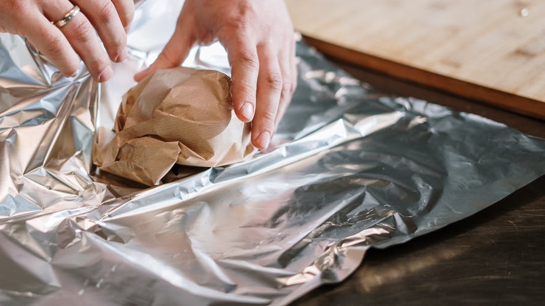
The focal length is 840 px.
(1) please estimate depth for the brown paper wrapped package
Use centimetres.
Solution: 62.8 cm
